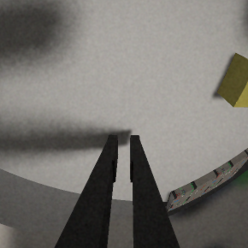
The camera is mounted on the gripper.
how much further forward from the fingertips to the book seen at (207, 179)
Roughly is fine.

~0.11 m

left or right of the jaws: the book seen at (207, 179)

right

